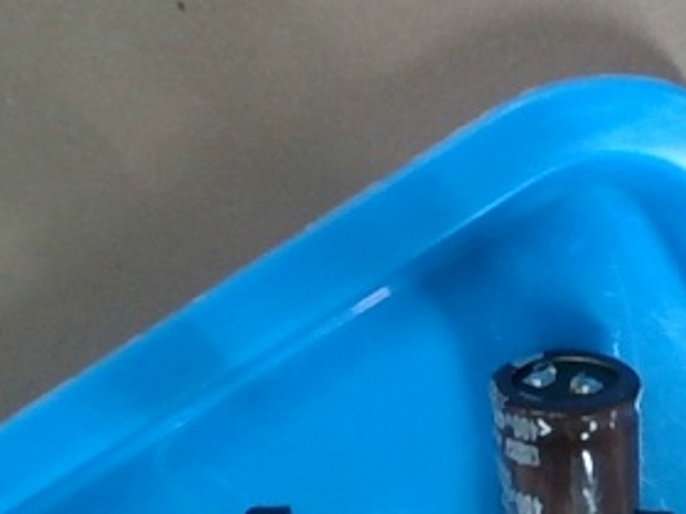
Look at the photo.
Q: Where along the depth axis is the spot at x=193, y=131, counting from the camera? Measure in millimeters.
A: about 199 mm
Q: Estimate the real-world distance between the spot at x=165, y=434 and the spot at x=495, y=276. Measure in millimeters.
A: about 79 mm
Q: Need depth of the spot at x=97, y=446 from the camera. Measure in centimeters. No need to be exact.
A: about 18 cm
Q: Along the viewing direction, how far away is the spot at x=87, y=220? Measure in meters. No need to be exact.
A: about 0.21 m
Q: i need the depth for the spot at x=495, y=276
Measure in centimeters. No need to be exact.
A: about 20 cm
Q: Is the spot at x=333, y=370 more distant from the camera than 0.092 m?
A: yep
